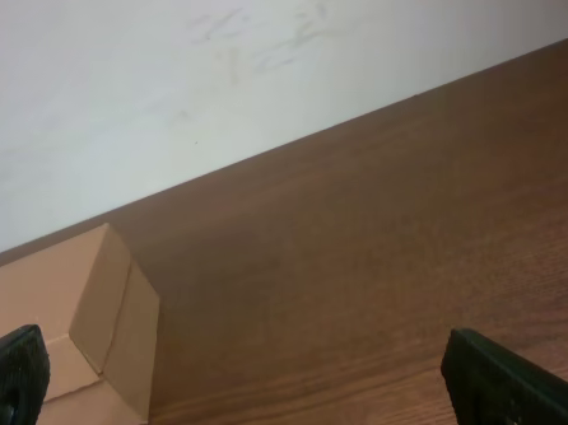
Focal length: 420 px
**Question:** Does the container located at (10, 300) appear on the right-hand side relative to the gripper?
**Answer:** no

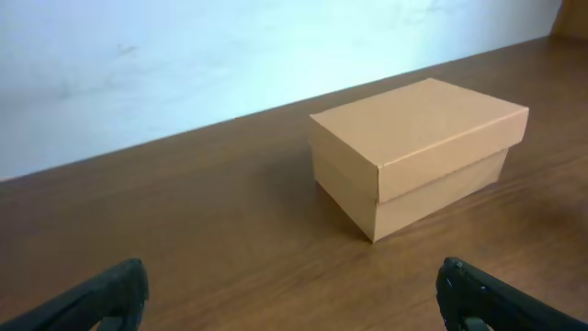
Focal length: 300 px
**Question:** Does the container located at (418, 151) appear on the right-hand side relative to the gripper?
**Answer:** yes

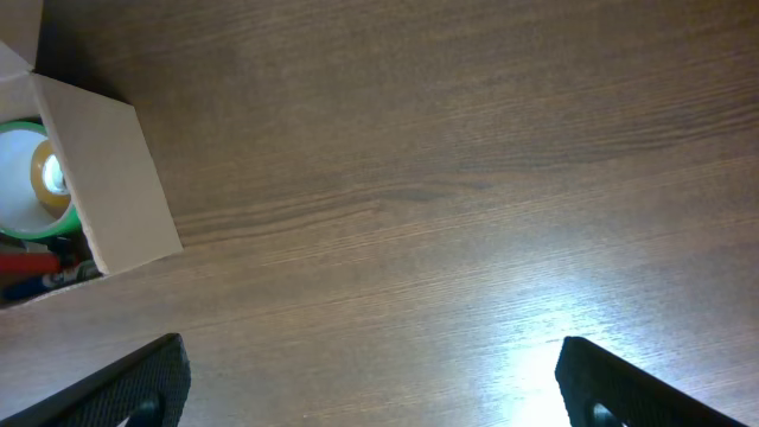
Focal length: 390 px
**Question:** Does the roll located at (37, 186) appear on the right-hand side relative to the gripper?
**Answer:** no

